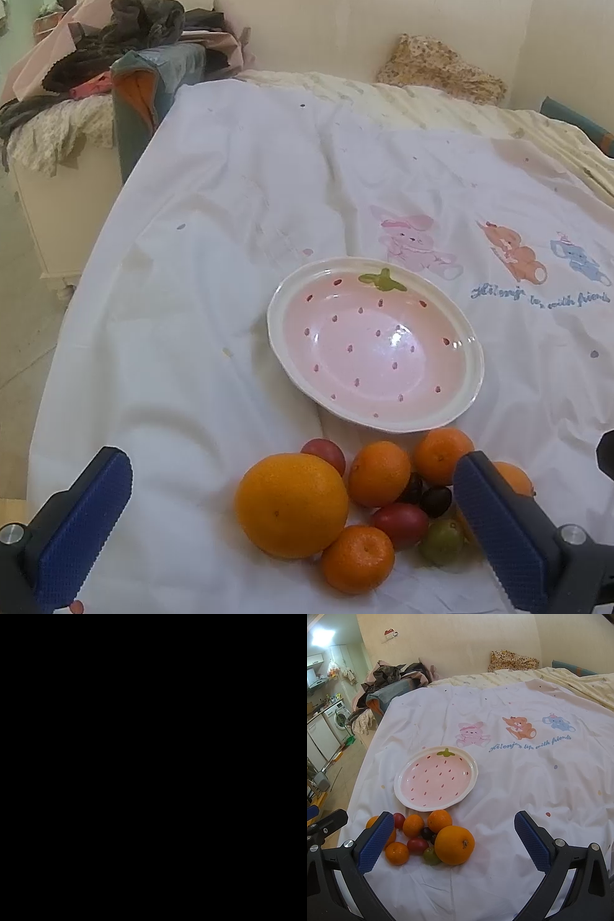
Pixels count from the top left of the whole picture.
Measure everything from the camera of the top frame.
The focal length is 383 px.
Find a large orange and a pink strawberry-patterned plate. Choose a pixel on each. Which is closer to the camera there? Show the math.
Large orange: at (290, 505), depth ~ 18.8 cm
Pink strawberry-patterned plate: at (460, 408), depth ~ 28.1 cm
Depths: 18.8 < 28.1
Closer to the camera: large orange
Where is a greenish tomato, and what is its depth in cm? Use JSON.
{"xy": [442, 542], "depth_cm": 20.6}
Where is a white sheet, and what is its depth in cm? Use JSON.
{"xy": [227, 206], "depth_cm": 43.6}
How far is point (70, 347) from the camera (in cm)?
31.0
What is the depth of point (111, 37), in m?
0.562
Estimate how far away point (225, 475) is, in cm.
22.9
